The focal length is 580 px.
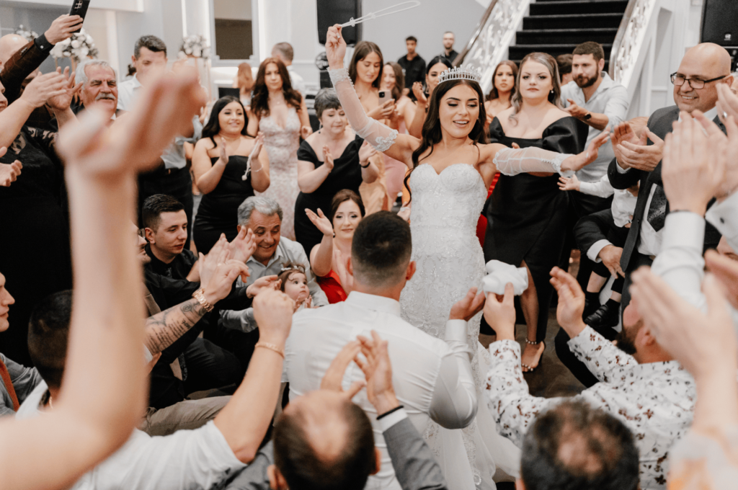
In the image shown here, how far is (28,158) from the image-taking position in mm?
2402

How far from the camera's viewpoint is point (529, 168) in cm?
230

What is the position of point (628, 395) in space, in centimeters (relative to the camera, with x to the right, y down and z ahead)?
(56, 32, 125)

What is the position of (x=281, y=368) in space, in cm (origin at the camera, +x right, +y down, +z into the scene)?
(-17, 23, 110)

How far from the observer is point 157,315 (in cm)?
176

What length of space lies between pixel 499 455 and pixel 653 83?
725 cm

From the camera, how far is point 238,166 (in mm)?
3484

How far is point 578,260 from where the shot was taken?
4934mm

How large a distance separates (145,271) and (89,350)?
6.49 feet

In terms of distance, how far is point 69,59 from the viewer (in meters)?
9.03

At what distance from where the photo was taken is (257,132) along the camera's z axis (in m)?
4.06

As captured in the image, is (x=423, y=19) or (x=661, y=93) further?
(x=423, y=19)

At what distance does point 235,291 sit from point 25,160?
39.8 inches

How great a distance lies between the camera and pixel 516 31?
6.81 metres

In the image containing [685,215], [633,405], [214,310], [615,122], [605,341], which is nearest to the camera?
[685,215]

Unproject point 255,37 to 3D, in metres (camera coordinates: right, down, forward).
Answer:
(-1.96, -3.58, 10.05)

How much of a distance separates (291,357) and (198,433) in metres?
0.37

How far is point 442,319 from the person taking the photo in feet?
7.61

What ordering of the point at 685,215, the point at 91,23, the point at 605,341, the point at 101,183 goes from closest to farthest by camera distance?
the point at 101,183 < the point at 685,215 < the point at 605,341 < the point at 91,23

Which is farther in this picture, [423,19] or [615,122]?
[423,19]

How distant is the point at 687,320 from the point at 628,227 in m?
2.42

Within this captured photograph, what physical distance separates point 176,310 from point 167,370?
474mm
